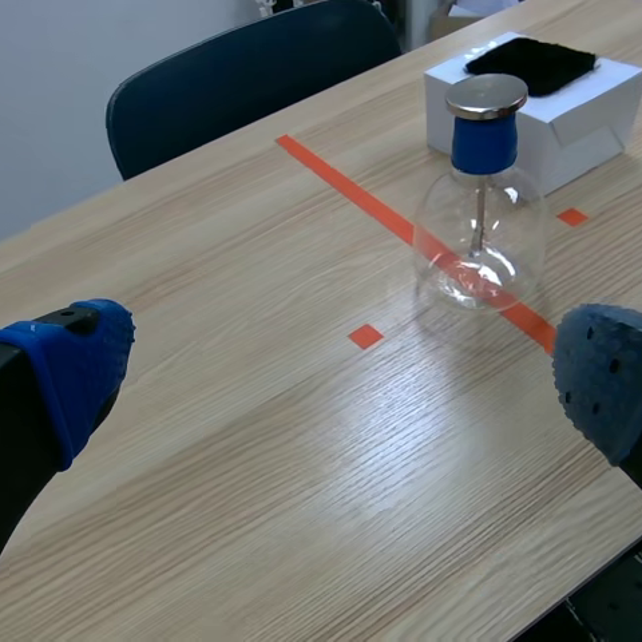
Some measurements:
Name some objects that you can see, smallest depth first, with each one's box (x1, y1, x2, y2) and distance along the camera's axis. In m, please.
clear glass bottle: [413, 74, 546, 310]; 0.345 m
black cloth: [465, 37, 597, 98]; 0.459 m
dark blue chair: [107, 0, 401, 179]; 0.696 m

